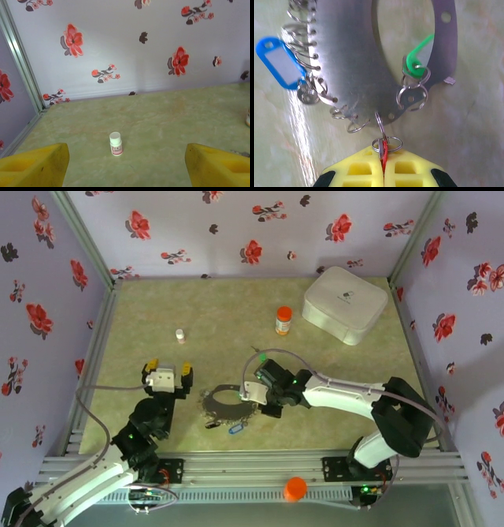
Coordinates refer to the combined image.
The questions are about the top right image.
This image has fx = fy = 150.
Prompt: Estimate, in the real 3D scene, the distance from the red-tagged key seen at column 384, row 150 to the green-tagged key seen at column 418, row 54.
Response: 9.1 centimeters

Prompt: From the viewpoint of this shot, is the blue-tagged key seen at column 279, row 62 under 30 centimeters away?
Response: Yes

Prompt: What's the range from the camera to the red-tagged key seen at column 384, row 150?
Response: 8.1 centimeters

Prompt: how about the green-tagged key seen at column 418, row 54, is it farther than 30 centimeters from the camera
Response: No

Prompt: Let me know whether the spot at pixel column 301, row 6 is farther from the camera than 20 centimeters.
Response: No

Prompt: What's the distance from my viewpoint to the spot at pixel column 294, row 123?
Response: 12.6 centimeters

Prompt: How much farther off is the spot at pixel column 489, row 118 than the spot at pixel column 335, row 99?
Response: 2.0 centimeters

